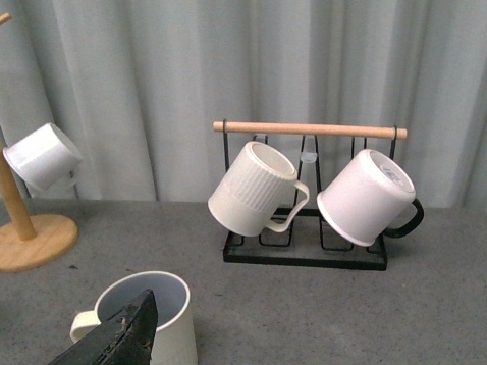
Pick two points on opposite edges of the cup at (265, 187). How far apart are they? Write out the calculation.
Physical size: about 11.6 cm
Edge pixels: (235, 233), (286, 158)
Size in pixels = sqrt((286 - 235)^2 + (233 - 158)^2) = 91 px
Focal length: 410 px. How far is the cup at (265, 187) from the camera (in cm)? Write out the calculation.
Depth = focal length * physical size / size in pixels = 410 * 11.6 / 91 = 52.3 cm
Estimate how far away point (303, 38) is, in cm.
57.4
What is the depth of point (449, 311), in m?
0.488
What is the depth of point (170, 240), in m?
0.612
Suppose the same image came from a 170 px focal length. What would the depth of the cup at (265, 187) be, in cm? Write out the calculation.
Depth = focal length * physical size / size in pixels = 170 * 11.6 / 91 = 21.7 cm
